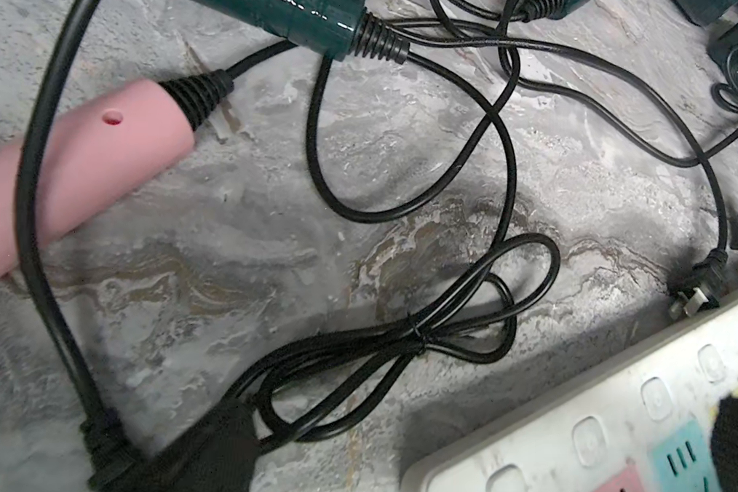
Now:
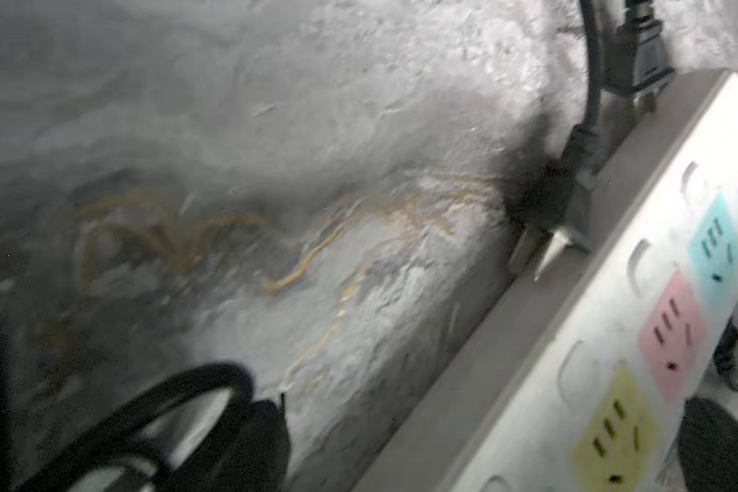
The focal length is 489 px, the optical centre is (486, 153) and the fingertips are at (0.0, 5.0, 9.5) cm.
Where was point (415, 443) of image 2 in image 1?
[604, 365]
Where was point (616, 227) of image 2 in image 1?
[735, 300]
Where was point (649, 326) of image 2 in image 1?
out of view
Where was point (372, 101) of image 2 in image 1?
[603, 204]
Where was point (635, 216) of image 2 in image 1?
out of view
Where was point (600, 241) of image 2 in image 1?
[725, 303]
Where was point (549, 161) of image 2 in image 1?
[695, 265]
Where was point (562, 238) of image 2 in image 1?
[702, 294]
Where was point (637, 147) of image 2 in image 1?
out of view
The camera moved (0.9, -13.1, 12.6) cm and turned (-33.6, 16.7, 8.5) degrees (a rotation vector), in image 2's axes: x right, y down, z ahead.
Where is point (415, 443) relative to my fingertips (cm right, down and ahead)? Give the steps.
Same point in image 1: (604, 365)
Lens distortion: small
With the camera's turn undone = (604, 365) rotated by (33.6, -16.7, -8.5) degrees = (460, 55)
Shift in y = 55 − 443 = -388 px
Pixels from centre = 55 − 153 = -98 px
Depth = (focal length × move down − pixels from centre × move ahead) / shift = (489 × (-13.1) − (-98) × 12.6) / (-388) = (-6405.9 − (-1234.8)) / (-388) = -5171.1 / (-388) = 13.3 cm
Right of the camera ≈ -2.0 cm
Down from the camera ≈ 7.3 cm
Offset = (right, down, depth) − fingertips = (-2.0, 7.3, 13.3) − (0.0, 5.0, 9.5) = (-2.0, 2.3, 3.8) cm
Between the fingers? no
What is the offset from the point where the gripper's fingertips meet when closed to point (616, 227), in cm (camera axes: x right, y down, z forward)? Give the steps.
Same point in image 1: (735, 300)
Lens distortion: small
With the camera's turn undone = (735, 300) rotated by (33.6, -16.7, -8.5) degrees = (571, -22)
Shift in y = -22 − 227 = -249 px
Pixels from centre = -22 − 153 = -175 px
Depth = (focal length × move down − pixels from centre × move ahead) / shift = (489 × (-13.1) − (-175) × 12.6) / (-249) = (-6405.9 − (-2205)) / (-249) = -4200.9 / (-249) = 16.9 cm
Right of the camera ≈ 4.5 cm
Down from the camera ≈ 2.4 cm
Offset = (right, down, depth) − fingertips = (4.5, 2.4, 16.9) − (0.0, 5.0, 9.5) = (4.5, -2.6, 7.4) cm
Between the fingers? no
